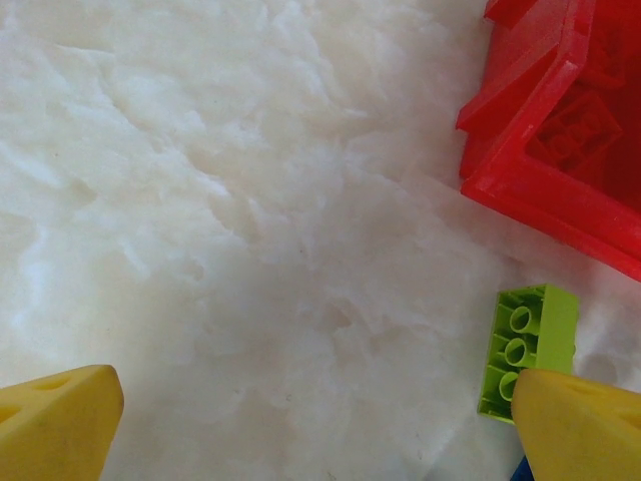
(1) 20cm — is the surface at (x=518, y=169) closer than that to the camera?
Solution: yes
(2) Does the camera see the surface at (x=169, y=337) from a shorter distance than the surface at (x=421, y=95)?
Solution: yes
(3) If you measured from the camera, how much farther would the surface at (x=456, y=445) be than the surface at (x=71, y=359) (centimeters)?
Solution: 3.5cm
